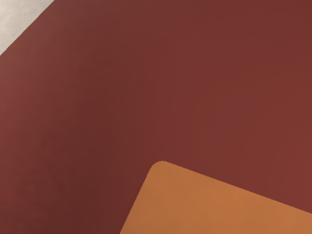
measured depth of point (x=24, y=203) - 0.378 m
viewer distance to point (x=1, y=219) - 0.380 m
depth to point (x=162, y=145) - 0.335 m
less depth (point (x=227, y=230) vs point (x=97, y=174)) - point (x=227, y=230)
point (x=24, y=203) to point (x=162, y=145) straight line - 0.193 m
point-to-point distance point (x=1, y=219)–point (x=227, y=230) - 0.285 m
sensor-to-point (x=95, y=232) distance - 0.319 m
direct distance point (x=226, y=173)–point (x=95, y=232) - 0.153 m
